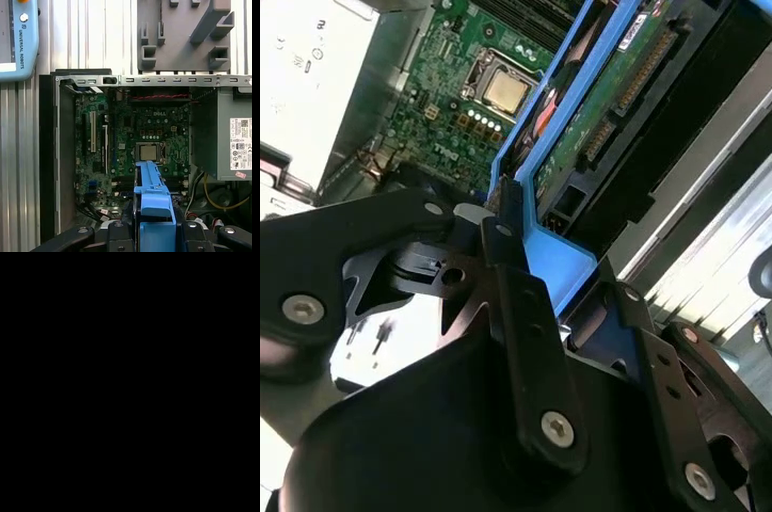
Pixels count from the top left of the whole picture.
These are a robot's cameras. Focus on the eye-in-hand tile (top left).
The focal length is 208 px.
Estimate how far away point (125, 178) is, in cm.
44.2
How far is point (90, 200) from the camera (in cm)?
43.8
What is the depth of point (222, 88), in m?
0.306
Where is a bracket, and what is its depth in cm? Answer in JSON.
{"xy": [152, 202], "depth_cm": 12.4}
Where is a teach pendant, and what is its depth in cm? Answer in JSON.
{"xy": [2, 42], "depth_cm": 42.8}
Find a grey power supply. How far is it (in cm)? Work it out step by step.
Position in the image: (233, 136)
Opposite edges: (232, 88), (232, 180)
Size in pixels = 180 - 88 = 92 px
Real size: about 13.7 cm
Depth = focal length * real size / size in pixels = 208 * 13.7 / 92 = 31.0 cm
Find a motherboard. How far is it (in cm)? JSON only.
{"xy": [143, 136], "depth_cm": 44.0}
